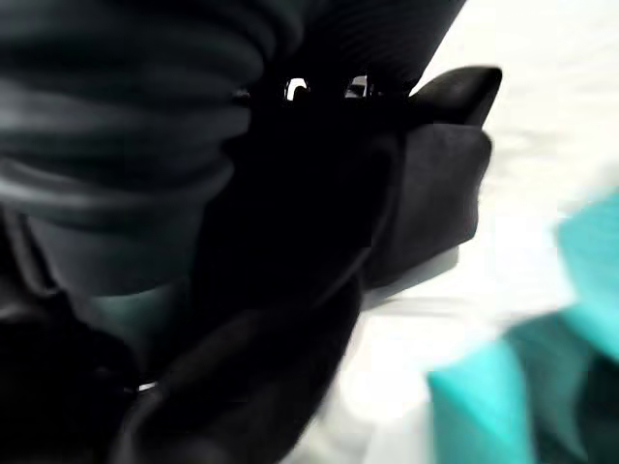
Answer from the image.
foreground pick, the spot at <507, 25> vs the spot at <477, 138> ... the spot at <477, 138>
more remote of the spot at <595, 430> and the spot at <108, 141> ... the spot at <595, 430>
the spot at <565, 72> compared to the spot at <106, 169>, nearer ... the spot at <106, 169>
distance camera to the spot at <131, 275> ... 6 centimetres
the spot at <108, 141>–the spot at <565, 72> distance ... 18 centimetres
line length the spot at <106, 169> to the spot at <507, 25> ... 19 centimetres
